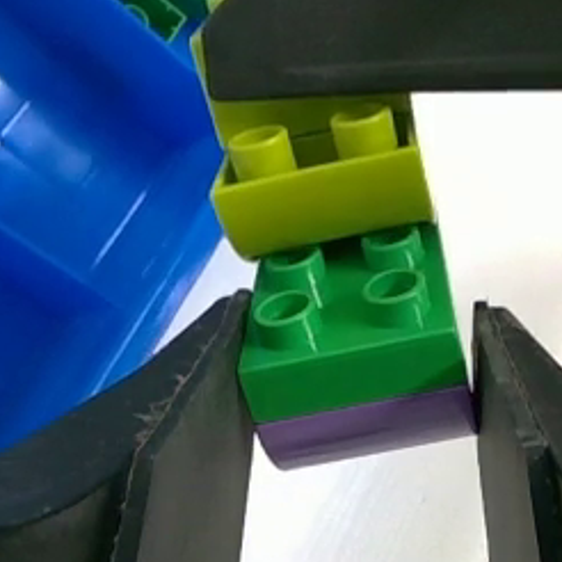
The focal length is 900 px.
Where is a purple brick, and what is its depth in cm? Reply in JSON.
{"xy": [430, 416], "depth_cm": 13.2}
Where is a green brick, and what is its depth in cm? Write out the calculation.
Location: (355, 325)
Edges: (244, 343), (451, 302)
Size in the image = √((451 - 244)² + (343 - 302)²) = 211 px
Physical size ≈ 3.1 cm
Depth = focal length · physical size / size in the image = 900 · 3.1 / 211 = 13.2 cm
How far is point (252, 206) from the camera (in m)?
0.136
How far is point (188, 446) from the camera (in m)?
0.098
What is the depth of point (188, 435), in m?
0.098
